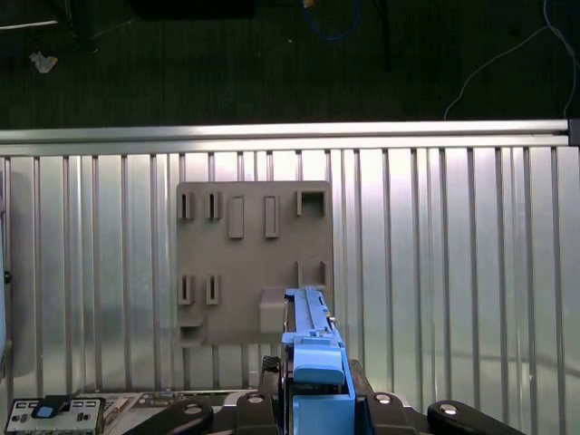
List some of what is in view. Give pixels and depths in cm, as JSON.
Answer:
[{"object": "grey holder plate", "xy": [255, 263], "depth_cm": 47.6}, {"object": "disk", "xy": [311, 331], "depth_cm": 14.4}]

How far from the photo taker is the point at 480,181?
0.50 metres

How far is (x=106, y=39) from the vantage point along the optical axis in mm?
1308

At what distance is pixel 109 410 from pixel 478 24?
1.64m

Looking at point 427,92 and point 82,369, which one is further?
point 427,92

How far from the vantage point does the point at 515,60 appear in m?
1.36

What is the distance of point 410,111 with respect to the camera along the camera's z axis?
4.387 ft

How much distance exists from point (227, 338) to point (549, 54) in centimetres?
161.0

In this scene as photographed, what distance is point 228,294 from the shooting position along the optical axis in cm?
47.5

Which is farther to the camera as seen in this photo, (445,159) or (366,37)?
(366,37)

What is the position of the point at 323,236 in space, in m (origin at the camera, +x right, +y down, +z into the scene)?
(0.044, 0.020, 0.483)

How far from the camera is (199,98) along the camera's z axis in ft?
4.32

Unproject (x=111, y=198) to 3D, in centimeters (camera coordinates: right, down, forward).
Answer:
(-24.3, -3.1, 48.5)

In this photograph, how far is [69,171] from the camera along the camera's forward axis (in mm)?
484

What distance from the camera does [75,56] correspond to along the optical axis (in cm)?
130.4

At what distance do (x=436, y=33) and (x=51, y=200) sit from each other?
141.1 centimetres

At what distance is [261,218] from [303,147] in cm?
11.4
